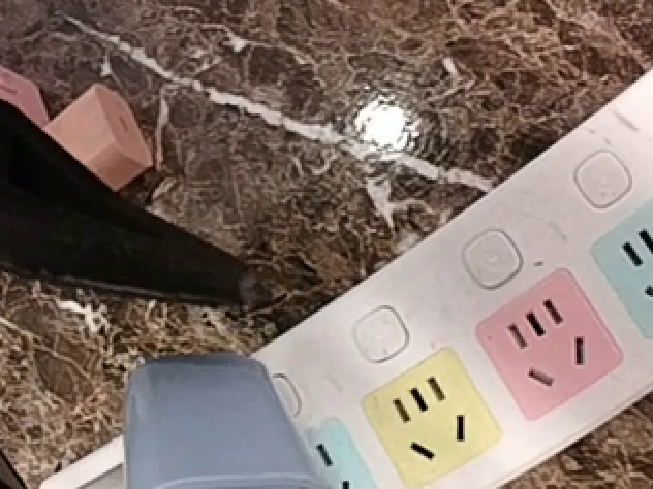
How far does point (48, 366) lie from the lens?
0.302 metres

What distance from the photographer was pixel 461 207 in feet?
0.818

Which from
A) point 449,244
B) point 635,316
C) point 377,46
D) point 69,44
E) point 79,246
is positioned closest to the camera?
point 79,246

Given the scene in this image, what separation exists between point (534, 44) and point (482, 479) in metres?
0.153

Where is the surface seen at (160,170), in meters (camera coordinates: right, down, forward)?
(-0.071, -0.032, 0.298)

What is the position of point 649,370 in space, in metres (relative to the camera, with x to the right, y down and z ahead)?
(0.094, 0.037, 0.189)

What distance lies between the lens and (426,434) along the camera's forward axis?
0.211 meters

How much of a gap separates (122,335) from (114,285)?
0.666ft

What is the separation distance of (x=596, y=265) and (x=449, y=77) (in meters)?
0.096

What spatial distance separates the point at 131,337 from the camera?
0.289 meters

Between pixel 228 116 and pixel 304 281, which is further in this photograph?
pixel 228 116

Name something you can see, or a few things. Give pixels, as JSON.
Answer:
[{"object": "pink blocks", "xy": [1, 83]}]

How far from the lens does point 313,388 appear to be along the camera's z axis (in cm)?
22.6

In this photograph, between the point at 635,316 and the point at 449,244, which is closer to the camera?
the point at 635,316

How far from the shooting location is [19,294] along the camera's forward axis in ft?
1.033

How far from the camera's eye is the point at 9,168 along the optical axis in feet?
0.409

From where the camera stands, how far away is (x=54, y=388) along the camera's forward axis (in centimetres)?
29.8

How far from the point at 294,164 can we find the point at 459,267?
8.9cm
